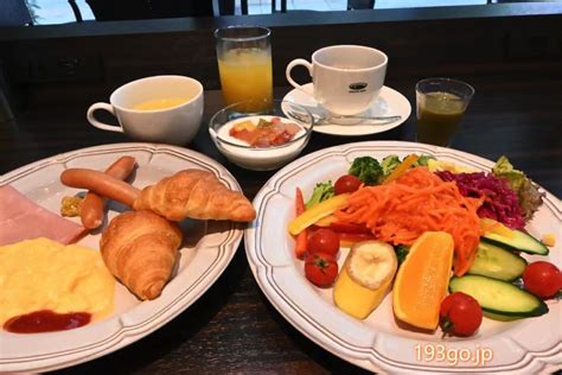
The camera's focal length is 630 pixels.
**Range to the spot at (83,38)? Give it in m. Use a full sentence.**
The camera's distance to the spot at (83,38) comes out to 0.805 meters.

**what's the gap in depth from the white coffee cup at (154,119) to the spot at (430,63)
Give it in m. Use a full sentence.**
Relative to the camera, the spot at (430,63) is deeper than the white coffee cup at (154,119) by 0.218 meters.

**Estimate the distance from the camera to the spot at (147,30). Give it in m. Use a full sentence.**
The spot at (147,30) lies at roughly 0.819 meters from the camera.

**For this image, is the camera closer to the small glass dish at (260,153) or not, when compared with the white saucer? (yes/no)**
yes

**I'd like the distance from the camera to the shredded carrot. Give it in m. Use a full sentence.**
The camera sees the shredded carrot at a depth of 0.549 meters.

